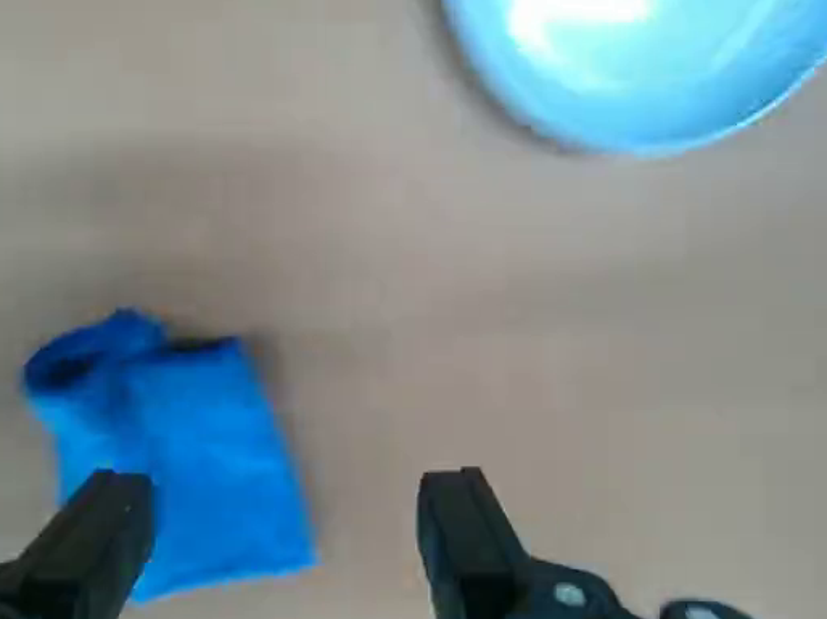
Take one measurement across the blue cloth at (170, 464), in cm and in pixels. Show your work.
Actual size ≈ 15.8 cm
Opposite edges: (119, 311), (210, 582)
Apparent size = √((210 - 119)² + (582 - 311)²) = 286 px
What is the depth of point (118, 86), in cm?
29.4
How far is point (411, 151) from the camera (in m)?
0.310
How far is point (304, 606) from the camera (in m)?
0.379
